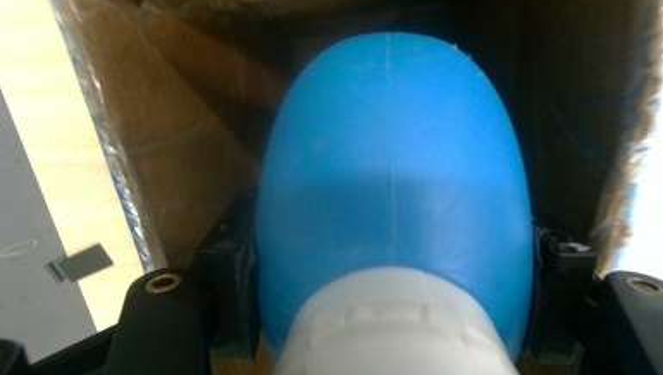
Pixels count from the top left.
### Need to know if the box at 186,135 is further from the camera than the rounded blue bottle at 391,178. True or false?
True

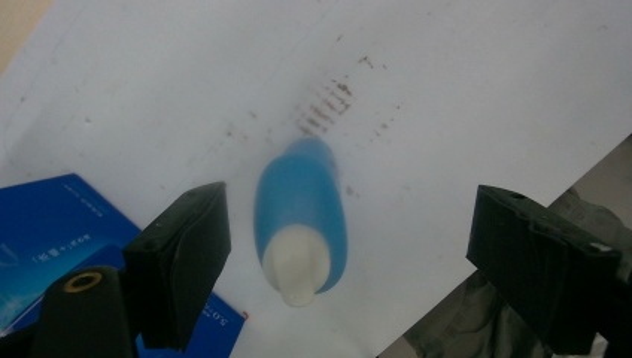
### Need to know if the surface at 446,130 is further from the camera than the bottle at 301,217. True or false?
True

